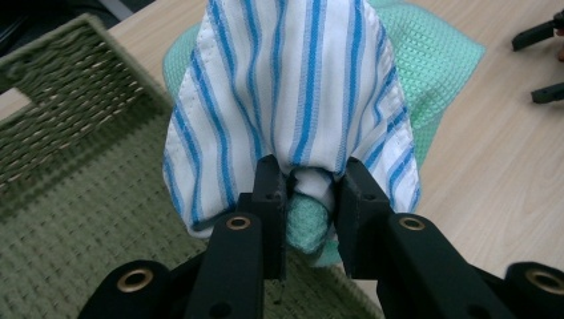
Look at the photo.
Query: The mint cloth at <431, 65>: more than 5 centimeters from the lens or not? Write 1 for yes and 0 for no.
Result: 1
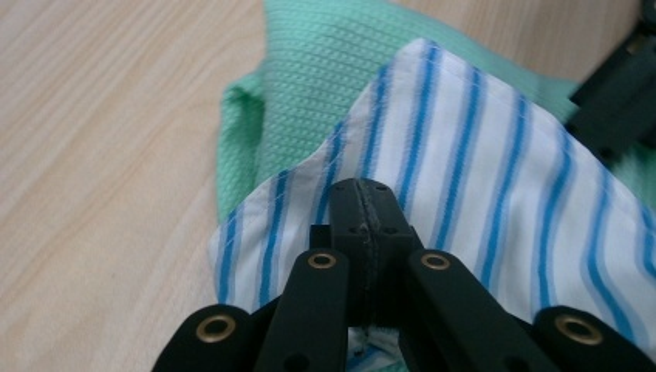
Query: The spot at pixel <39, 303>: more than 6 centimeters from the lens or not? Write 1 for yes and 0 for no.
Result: 1
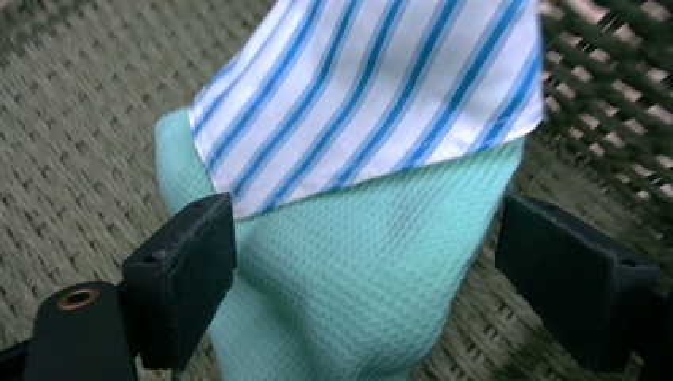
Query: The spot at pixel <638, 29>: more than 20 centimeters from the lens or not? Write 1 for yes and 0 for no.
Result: 0
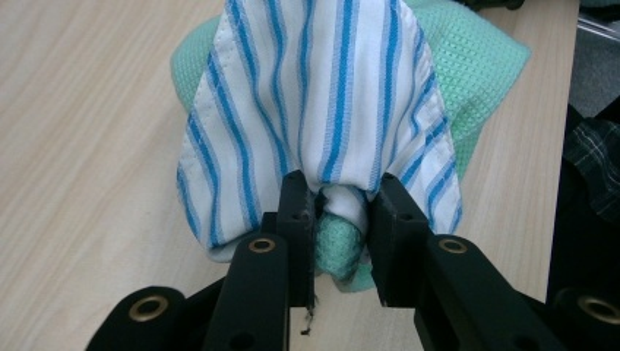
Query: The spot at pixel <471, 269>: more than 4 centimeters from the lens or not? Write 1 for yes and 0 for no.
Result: 1
